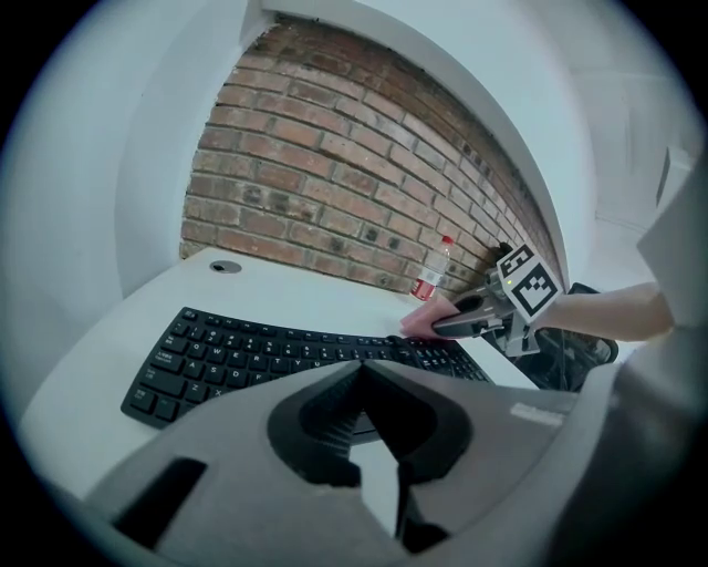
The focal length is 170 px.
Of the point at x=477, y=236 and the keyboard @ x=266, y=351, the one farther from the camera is the point at x=477, y=236.
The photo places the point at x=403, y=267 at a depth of 21.1 in.
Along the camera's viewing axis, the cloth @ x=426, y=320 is 10.3 in out.
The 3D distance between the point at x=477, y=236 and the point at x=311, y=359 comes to 28.7 in.
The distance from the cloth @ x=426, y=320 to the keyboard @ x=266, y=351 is 9.2 in.
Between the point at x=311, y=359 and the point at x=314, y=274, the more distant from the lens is the point at x=314, y=274.
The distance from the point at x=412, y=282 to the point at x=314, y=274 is 13.2 in.
